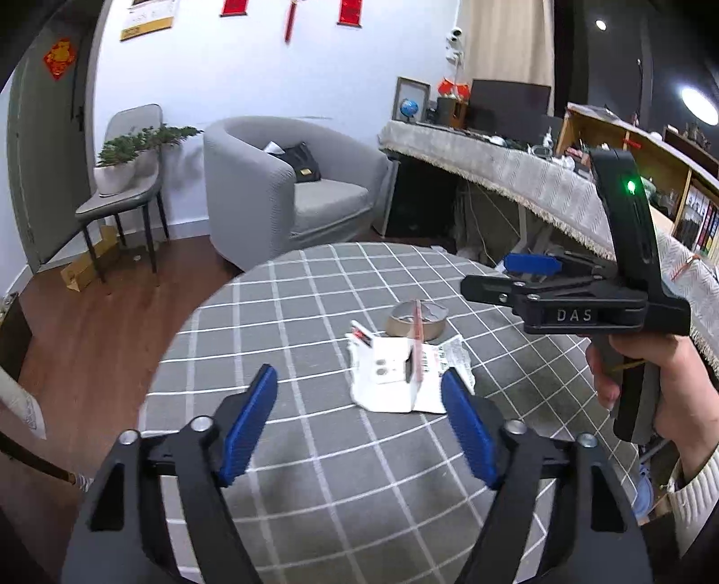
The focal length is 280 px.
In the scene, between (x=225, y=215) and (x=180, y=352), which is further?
(x=225, y=215)

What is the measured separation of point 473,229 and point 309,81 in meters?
1.293

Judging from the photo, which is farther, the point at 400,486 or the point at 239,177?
the point at 239,177

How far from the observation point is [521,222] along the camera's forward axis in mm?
1015

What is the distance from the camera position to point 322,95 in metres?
1.210

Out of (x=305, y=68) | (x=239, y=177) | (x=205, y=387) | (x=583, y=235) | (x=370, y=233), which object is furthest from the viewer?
(x=370, y=233)

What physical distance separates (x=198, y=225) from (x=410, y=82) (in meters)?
1.544

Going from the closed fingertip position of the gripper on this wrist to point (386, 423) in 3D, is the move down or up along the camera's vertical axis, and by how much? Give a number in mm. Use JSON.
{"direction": "down", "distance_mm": 53}

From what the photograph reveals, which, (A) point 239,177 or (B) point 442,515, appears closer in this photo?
(B) point 442,515

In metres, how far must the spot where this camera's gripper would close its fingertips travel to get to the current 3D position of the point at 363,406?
0.070

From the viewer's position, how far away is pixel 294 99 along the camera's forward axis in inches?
46.18

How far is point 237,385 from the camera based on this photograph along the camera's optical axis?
18.4 cm

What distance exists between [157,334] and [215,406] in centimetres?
91.3

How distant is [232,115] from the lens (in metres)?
1.097

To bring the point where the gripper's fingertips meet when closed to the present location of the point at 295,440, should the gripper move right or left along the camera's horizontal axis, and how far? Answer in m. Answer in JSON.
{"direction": "left", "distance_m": 0.040}

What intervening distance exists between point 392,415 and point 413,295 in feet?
0.505

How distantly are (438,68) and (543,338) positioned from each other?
1.850 meters

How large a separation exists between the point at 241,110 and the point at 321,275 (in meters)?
1.357

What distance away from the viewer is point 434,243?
1704 millimetres

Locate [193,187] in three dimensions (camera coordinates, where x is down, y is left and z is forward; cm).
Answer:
(-61.2, 91.0, 125.1)

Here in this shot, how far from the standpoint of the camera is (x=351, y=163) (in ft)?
3.915

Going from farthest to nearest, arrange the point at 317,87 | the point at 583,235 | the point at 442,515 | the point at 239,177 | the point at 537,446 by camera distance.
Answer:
the point at 317,87 → the point at 239,177 → the point at 583,235 → the point at 442,515 → the point at 537,446

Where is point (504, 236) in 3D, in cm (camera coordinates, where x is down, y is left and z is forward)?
(-33.8, -80.8, 133.8)

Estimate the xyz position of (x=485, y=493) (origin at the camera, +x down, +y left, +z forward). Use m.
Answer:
(0.131, -0.086, 0.135)

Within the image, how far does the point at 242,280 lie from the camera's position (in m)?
0.282

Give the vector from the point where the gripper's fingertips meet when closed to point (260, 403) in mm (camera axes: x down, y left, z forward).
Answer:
(5, 36, -37)

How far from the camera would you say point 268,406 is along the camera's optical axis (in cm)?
10.1
